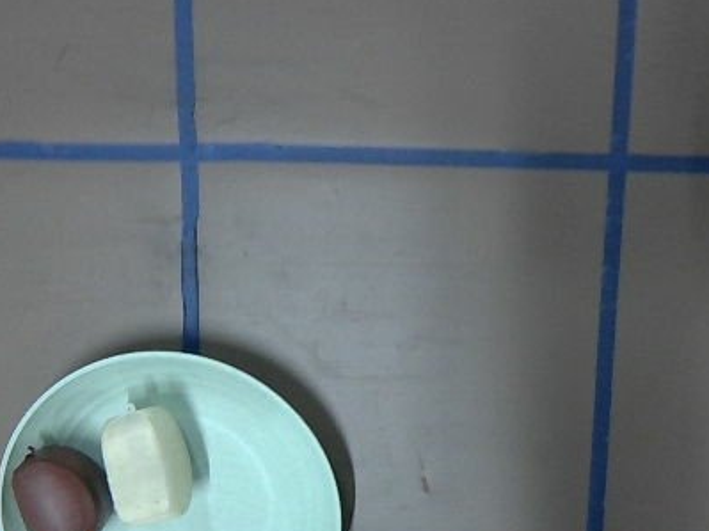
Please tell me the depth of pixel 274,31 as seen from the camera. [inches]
The depth is 18.4 in.
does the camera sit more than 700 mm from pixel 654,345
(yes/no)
no
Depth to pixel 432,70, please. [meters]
About 0.460 m.
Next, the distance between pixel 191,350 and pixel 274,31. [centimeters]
Estimated: 19.0 cm.
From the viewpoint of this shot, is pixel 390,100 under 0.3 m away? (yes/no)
no
